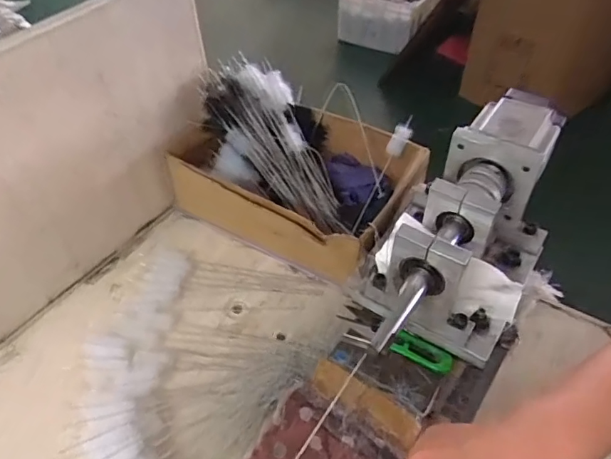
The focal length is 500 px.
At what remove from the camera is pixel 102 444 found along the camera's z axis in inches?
17.20

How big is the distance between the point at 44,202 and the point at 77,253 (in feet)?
0.283

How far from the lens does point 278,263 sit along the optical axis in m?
0.619

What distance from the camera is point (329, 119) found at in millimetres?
682

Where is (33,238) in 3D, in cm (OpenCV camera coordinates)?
(-28.8, 0.9, 53.4)

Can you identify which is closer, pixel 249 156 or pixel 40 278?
pixel 40 278

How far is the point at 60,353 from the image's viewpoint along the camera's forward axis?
52.6 cm

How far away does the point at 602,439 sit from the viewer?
31.3 cm

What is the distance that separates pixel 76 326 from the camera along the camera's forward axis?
55.9 centimetres

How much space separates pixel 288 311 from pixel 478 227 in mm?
235

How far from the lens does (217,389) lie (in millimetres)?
503

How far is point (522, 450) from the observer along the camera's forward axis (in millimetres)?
312

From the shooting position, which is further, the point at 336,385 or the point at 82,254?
the point at 82,254

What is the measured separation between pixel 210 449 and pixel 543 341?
0.357 metres

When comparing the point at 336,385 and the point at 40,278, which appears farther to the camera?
the point at 40,278

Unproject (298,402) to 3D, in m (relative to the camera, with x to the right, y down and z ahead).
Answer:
(-0.006, 0.147, 0.428)

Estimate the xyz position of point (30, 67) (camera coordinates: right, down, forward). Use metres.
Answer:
(-0.249, -0.147, 0.457)

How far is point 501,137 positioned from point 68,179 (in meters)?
0.455

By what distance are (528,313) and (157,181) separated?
493mm

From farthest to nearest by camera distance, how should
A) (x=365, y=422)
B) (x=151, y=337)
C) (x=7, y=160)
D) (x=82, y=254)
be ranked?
(x=82, y=254)
(x=151, y=337)
(x=7, y=160)
(x=365, y=422)

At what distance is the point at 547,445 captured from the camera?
1.024 feet

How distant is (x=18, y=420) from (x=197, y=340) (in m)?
0.180

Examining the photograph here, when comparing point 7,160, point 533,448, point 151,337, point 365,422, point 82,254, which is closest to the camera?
point 533,448
